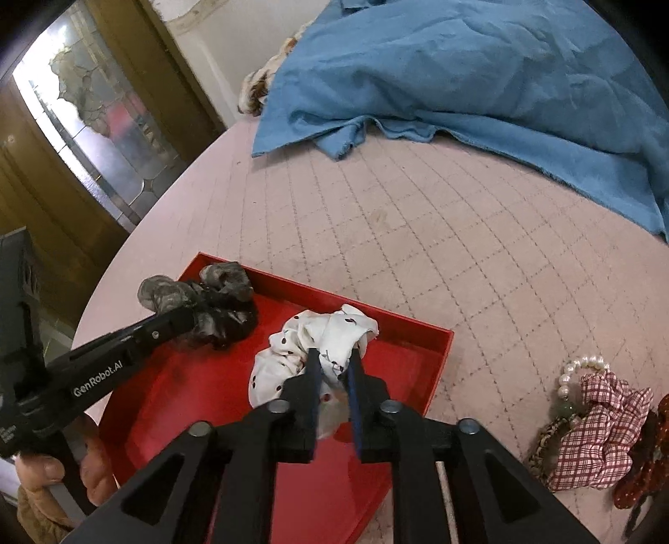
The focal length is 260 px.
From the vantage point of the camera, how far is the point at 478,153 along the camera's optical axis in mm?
253

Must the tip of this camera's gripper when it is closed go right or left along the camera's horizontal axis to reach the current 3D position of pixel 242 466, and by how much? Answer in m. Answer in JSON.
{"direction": "left", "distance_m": 0.023}

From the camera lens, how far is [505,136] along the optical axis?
22.9cm

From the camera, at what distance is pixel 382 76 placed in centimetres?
25.7

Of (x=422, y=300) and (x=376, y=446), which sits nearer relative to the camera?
(x=376, y=446)

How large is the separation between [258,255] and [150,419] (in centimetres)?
20.2

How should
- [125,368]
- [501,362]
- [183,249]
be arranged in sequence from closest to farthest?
[125,368] < [501,362] < [183,249]

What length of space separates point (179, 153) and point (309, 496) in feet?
3.56

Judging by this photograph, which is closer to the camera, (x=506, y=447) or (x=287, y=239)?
(x=506, y=447)

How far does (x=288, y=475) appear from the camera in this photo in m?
0.13

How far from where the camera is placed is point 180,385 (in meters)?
0.19

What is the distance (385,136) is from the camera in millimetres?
324

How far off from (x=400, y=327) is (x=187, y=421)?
18.4 cm

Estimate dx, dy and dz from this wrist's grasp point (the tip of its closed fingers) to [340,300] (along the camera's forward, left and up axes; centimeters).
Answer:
(3.0, -0.6, 2.9)

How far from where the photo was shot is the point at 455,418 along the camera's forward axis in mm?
129

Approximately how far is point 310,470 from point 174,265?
0.982 ft

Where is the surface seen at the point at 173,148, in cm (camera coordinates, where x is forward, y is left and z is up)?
(74.4, 60.0, 53.9)

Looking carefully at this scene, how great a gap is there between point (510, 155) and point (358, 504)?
0.38 meters

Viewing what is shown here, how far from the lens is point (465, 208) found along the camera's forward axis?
0.698ft

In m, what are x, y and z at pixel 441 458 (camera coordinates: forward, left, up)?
(0.062, -0.035, -0.053)

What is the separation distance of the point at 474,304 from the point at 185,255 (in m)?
0.33

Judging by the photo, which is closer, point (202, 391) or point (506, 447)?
point (506, 447)

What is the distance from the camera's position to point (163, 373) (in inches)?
8.02

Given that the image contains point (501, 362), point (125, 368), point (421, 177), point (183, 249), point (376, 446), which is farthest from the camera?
point (183, 249)

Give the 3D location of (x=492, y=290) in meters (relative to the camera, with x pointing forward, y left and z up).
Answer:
(0.164, -0.121, -0.001)

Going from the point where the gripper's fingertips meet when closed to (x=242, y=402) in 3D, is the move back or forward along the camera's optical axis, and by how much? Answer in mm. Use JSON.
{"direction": "forward", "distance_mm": 39}

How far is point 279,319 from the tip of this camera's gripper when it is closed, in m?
0.08
